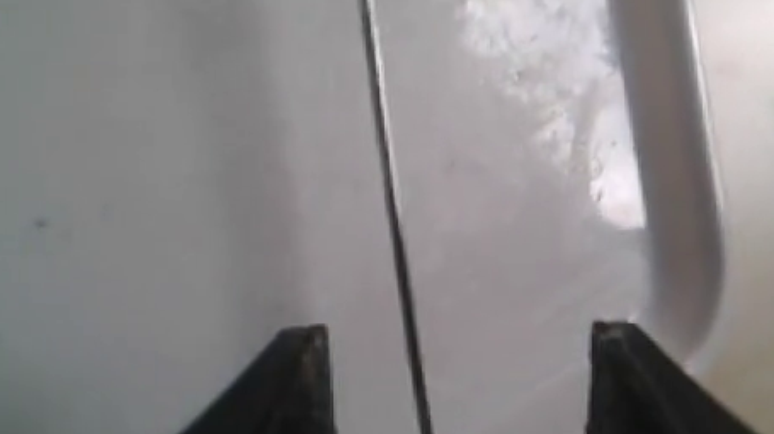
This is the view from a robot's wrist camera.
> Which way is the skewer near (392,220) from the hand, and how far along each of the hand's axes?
Left 1.3cm, up 0.4cm, forward 4.9cm
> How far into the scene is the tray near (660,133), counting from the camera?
Approx. 21.3cm
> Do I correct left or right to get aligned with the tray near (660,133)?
Right
